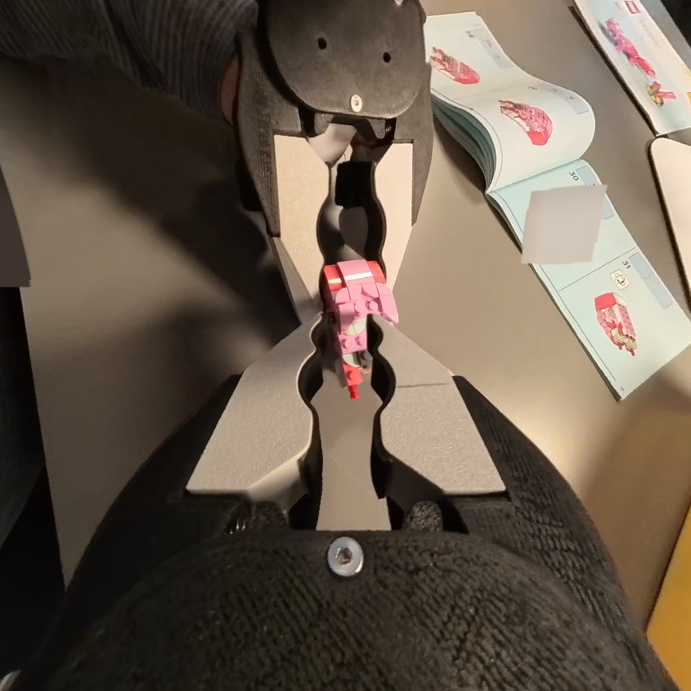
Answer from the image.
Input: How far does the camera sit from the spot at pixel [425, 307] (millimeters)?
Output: 219 mm
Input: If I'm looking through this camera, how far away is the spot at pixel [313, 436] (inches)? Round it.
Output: 3 in
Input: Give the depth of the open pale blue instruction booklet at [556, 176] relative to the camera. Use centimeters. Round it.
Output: 28 cm
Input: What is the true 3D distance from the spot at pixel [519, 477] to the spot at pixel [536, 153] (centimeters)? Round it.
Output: 29 cm
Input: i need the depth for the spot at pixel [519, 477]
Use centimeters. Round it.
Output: 7 cm
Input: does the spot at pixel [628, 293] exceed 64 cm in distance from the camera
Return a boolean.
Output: false
